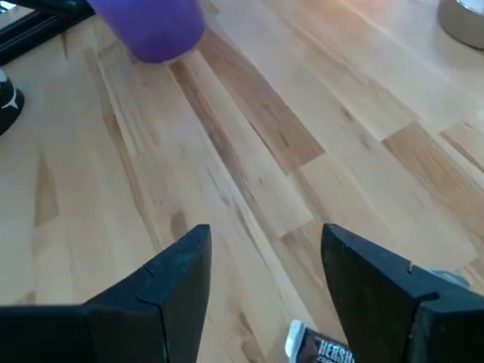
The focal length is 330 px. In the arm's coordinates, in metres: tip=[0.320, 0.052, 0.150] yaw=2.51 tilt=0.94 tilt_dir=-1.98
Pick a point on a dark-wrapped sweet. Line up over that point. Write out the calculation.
Dark-wrapped sweet: at (320, 347)
Where the gripper would land: (319, 314)
Error right in the picture ≈ -0.001 m
Error up in the picture ≈ -0.023 m
Picture right, in the arm's axes = (cos(yaw), sin(yaw)) = (cos(2.51), sin(2.51)) = (-0.807, 0.590)
Picture up, in the arm's axes = (-sin(yaw), cos(yaw)) = (-0.590, -0.807)
Move = error right × picture right + error up × picture up = -0.001 × (-0.807, 0.590) + (-0.023) × (-0.590, -0.807) = (0.014, 0.018) m
Target = tip + move = (0.320, 0.052) + (0.014, 0.018) = (0.334, 0.070) m
Distance to move = √(0.014² + 0.018²) = 0.023 m
Lined up before the move (within 0.02 m)? 0.023 ≥ 0.02, so no
